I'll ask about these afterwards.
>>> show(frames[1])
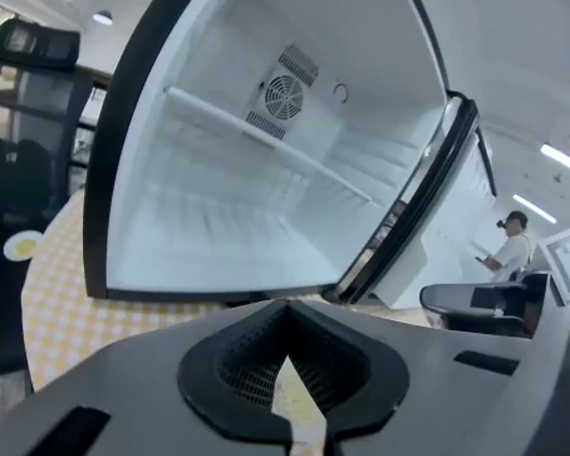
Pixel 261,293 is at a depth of 0.264 m.
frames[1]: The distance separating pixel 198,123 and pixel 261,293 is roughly 0.287 m.
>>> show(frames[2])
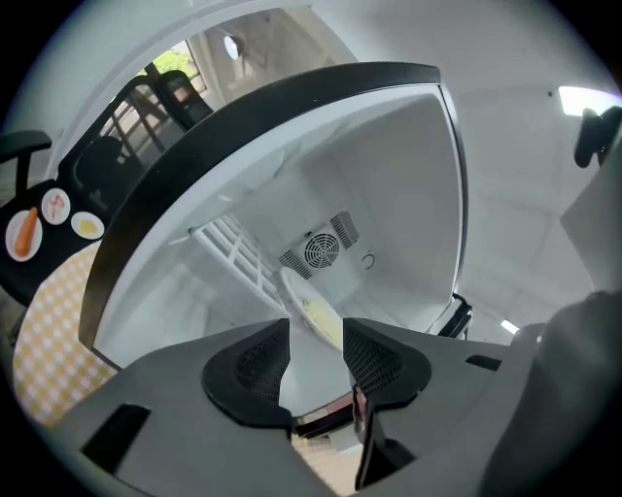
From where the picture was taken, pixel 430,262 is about 0.234 m away.
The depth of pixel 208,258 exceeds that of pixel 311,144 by 0.158 m.
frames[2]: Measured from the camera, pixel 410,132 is 0.121 m away.
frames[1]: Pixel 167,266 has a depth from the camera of 0.193 m.
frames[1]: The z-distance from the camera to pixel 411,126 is 0.291 m.
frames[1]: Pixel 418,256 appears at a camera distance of 0.307 m.
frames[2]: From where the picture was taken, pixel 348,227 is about 0.330 m away.
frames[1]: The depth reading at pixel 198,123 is 0.271 m.
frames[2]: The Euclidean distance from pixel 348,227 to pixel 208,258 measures 0.301 m.
